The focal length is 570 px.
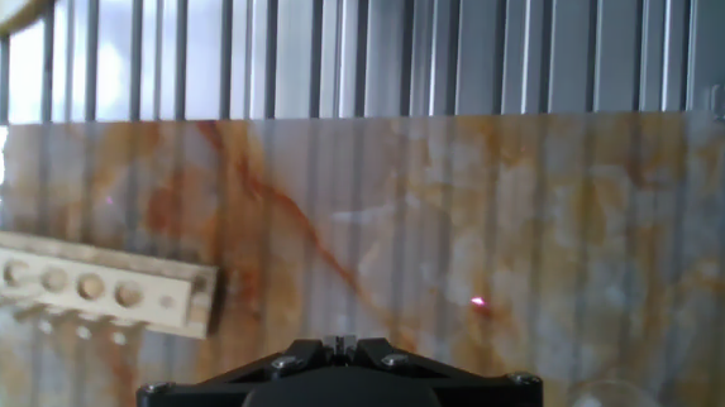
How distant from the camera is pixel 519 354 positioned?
0.512 metres

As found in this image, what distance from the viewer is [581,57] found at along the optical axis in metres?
0.501

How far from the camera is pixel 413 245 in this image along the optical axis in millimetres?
509

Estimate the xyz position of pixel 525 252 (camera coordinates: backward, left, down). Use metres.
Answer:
(-0.508, -0.144, 0.043)

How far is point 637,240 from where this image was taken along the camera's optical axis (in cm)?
50.7

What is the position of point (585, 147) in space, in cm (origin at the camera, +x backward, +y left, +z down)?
(-50.4, -19.4, -4.9)

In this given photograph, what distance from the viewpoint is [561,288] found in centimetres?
50.9

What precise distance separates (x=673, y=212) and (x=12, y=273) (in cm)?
54.3

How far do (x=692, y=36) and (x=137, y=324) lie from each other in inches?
21.61

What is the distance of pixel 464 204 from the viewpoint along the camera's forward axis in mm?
507

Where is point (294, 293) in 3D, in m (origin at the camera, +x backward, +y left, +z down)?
(-0.511, 0.061, 0.081)

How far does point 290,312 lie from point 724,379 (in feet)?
1.263

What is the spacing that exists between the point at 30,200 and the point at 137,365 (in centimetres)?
17.6

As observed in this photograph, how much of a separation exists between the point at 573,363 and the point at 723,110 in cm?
25.4

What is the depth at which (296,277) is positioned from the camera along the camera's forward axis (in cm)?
51.1

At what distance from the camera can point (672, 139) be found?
0.503 m

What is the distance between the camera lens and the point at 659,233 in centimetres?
50.6

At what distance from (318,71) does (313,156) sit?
0.075 metres
